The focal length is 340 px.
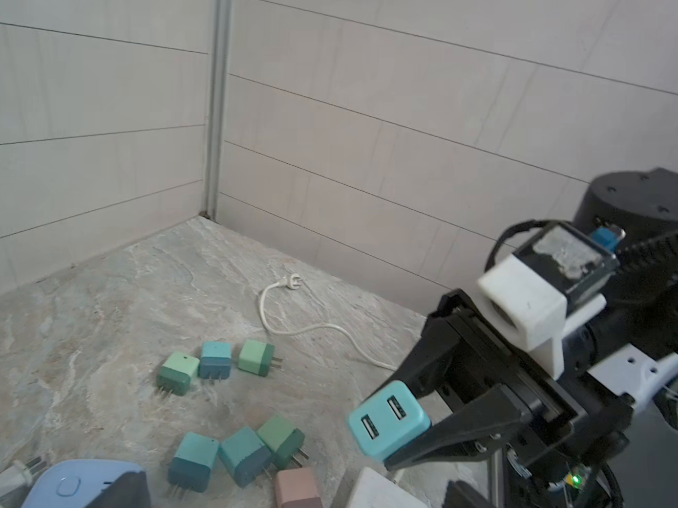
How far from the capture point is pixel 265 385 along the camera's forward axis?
1.518 feet

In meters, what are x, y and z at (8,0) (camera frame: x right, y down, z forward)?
(-0.409, -0.293, 0.407)

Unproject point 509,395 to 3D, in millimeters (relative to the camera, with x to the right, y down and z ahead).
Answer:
(95, 76, 201)

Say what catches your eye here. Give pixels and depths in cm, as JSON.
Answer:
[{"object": "pink plug", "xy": [298, 495], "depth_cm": 32.6}]

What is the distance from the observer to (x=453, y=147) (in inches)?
27.47

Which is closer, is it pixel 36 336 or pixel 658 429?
pixel 36 336

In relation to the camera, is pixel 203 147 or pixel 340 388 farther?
pixel 203 147

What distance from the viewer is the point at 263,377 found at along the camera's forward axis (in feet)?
1.554

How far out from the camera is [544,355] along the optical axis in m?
0.190

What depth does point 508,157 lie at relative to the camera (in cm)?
67.6

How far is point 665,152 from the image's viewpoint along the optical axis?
61.4 centimetres

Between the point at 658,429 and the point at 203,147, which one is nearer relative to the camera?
the point at 658,429

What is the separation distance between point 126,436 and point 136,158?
50.5 centimetres

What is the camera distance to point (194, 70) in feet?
2.368

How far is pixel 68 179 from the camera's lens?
533mm

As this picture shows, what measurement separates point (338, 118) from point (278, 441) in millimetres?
593

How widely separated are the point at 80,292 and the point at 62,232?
0.118m

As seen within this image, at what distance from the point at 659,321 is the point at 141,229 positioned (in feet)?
2.617
